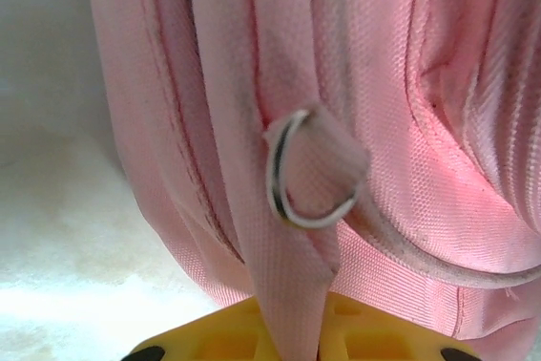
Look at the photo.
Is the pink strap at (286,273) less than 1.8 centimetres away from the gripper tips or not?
nope
